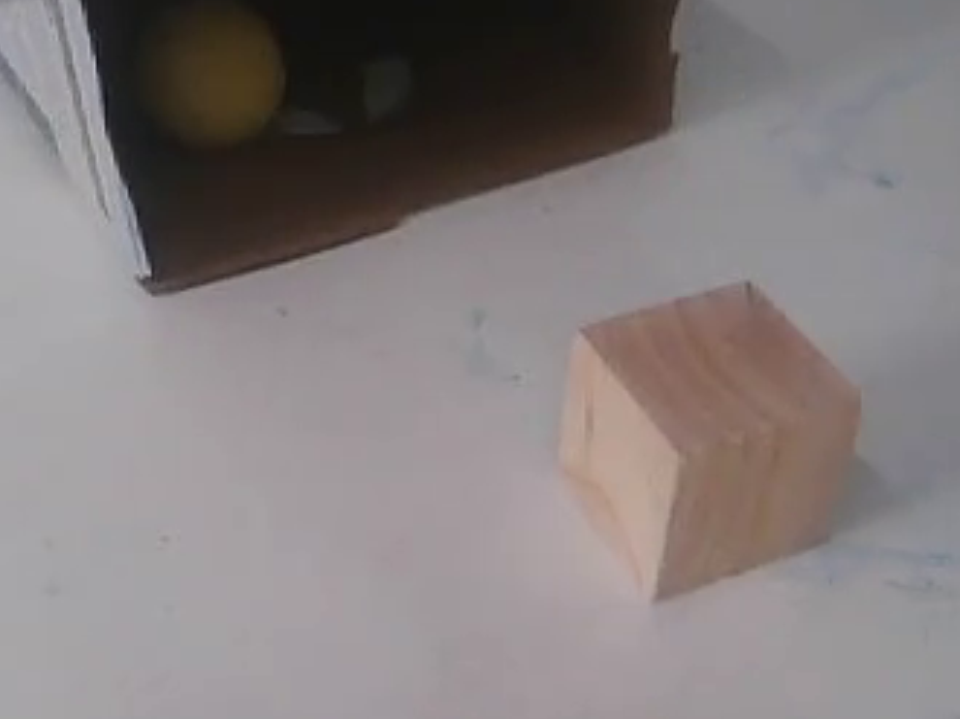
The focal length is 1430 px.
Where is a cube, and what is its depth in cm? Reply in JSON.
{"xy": [708, 420], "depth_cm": 38.6}
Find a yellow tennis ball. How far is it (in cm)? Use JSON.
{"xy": [210, 71], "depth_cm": 53.1}
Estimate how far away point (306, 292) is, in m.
0.52
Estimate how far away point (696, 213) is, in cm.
55.6
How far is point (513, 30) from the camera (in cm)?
61.4
